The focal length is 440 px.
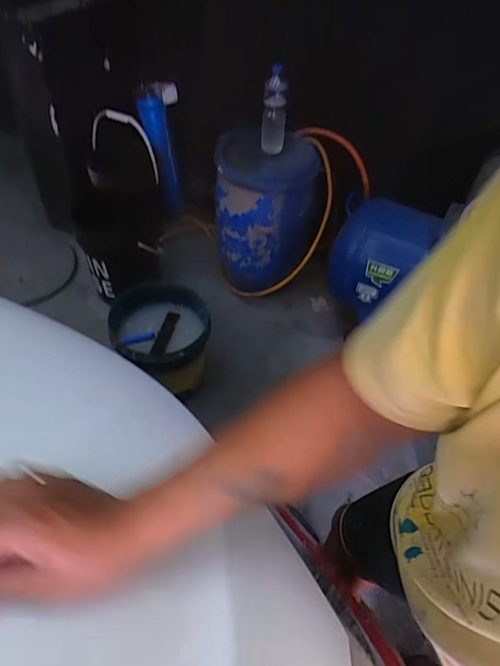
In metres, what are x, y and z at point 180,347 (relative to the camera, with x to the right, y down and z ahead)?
(-0.205, 0.042, 1.297)

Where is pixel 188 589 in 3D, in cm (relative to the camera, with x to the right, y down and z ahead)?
(-6.1, 25.3, 43.4)

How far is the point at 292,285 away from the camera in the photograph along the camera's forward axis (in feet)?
5.90

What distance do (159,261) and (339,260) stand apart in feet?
2.28

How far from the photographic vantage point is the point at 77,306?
191.2 cm

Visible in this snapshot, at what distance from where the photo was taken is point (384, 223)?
4.933ft

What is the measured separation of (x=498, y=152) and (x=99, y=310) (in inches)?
62.38

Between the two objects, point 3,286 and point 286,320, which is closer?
point 286,320

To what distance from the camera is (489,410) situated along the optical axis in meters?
0.26

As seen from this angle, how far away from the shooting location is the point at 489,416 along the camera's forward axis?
262 millimetres

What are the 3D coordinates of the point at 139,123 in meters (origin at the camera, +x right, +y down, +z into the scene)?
(-0.482, -0.915, 1.920)

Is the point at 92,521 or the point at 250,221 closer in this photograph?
the point at 92,521

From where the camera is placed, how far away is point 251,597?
17.53 inches

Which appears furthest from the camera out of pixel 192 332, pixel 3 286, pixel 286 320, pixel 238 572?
pixel 3 286

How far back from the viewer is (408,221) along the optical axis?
1.46 meters

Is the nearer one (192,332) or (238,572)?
(238,572)

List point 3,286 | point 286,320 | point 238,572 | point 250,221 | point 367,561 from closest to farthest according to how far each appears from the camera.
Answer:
1. point 238,572
2. point 367,561
3. point 250,221
4. point 286,320
5. point 3,286

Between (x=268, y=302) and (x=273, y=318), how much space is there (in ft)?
0.30

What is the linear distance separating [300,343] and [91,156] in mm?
1204

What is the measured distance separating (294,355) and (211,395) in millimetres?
349

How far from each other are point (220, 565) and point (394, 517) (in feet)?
0.98

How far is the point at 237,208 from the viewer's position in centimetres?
150.9

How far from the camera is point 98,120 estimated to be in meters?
1.84
